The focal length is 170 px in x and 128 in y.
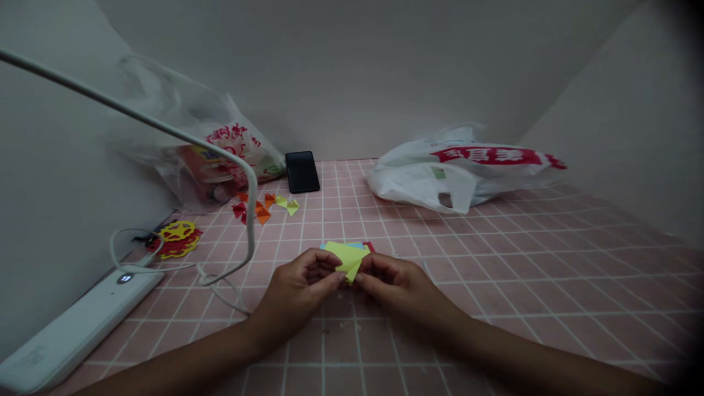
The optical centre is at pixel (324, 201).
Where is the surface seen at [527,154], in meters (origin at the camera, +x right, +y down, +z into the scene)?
(0.328, -0.100, 0.277)

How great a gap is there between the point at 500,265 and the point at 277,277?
327mm

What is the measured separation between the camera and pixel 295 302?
16.9 centimetres

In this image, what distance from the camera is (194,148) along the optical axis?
1.046 ft

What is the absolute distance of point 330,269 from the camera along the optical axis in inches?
8.97

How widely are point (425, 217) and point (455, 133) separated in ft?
1.104

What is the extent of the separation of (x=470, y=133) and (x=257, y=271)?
0.659 metres

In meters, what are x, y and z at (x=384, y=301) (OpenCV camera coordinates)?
(0.061, 0.137, 0.177)

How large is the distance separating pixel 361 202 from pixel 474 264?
23.2 centimetres

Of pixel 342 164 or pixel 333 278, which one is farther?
pixel 342 164

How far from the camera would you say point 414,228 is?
0.326m

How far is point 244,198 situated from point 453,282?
17.74 inches

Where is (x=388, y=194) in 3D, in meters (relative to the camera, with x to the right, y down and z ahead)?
(0.107, -0.015, 0.290)

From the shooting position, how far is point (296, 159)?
477 mm

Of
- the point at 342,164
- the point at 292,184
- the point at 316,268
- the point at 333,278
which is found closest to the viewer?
the point at 333,278

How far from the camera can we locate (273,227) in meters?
0.349

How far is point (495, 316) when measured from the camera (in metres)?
0.209

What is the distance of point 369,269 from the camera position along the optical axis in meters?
0.225

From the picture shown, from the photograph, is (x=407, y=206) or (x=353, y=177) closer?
(x=407, y=206)

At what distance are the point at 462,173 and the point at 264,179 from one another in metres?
0.439

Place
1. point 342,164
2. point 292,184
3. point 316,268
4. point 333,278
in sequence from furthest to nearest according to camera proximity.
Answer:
point 342,164, point 292,184, point 316,268, point 333,278

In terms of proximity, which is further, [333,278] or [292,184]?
[292,184]

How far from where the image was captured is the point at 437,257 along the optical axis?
274mm
